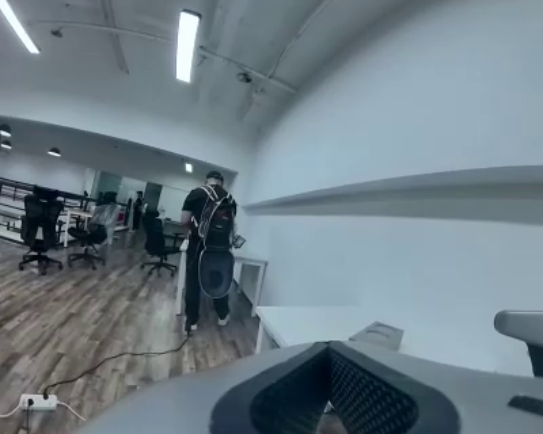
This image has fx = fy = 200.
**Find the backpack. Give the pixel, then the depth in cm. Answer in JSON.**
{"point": [212, 252], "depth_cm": 201}

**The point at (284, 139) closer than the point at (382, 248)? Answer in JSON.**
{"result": false}

